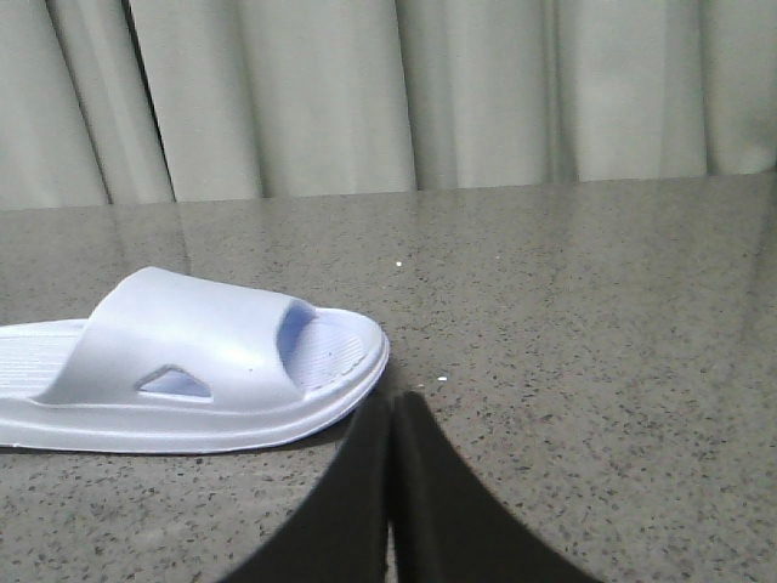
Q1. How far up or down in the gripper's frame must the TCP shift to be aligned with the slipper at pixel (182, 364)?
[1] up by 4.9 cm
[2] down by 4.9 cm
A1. [2] down by 4.9 cm

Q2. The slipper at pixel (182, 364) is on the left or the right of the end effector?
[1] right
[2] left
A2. [2] left

